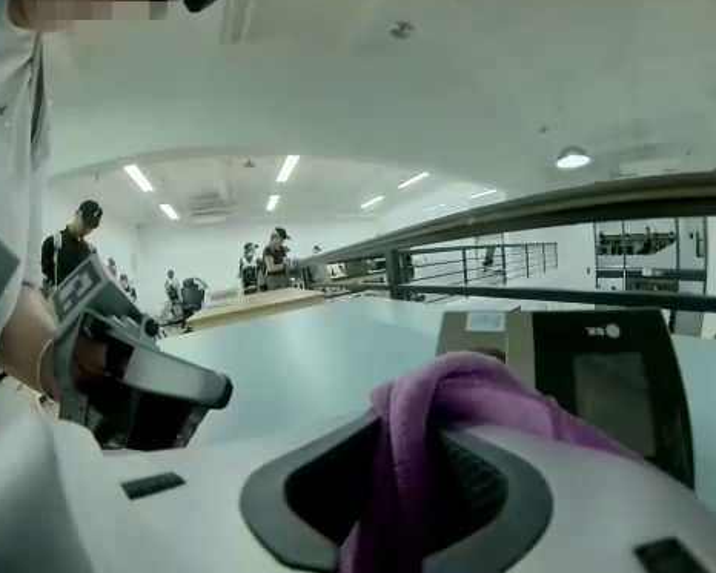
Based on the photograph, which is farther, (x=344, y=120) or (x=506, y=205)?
(x=344, y=120)

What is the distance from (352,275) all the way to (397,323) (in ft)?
7.65

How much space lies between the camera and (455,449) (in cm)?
7.0

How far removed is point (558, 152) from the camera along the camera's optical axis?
3.09 metres

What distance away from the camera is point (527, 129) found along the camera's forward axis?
111.42 inches

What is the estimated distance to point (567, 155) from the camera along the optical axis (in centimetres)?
221.4

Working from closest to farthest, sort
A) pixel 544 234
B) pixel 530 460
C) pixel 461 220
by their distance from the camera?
1. pixel 530 460
2. pixel 461 220
3. pixel 544 234

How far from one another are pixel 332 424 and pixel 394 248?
0.95 metres

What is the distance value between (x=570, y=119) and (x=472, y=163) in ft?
6.31

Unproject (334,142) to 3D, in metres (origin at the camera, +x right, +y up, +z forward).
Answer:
(-0.311, 1.631, 2.437)

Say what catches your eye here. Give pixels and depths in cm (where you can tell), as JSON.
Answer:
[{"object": "railing", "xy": [646, 202]}, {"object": "cloth", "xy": [406, 501], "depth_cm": 7.6}]

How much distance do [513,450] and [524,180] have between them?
5.35 m

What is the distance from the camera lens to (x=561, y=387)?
8.8 cm

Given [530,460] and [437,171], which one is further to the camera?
[437,171]

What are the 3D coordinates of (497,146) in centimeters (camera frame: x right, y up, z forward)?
(219.5, 236.8, 307.8)

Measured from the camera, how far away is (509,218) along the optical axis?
0.51m

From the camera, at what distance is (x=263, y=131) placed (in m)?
2.14

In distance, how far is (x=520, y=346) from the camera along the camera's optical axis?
0.11 m
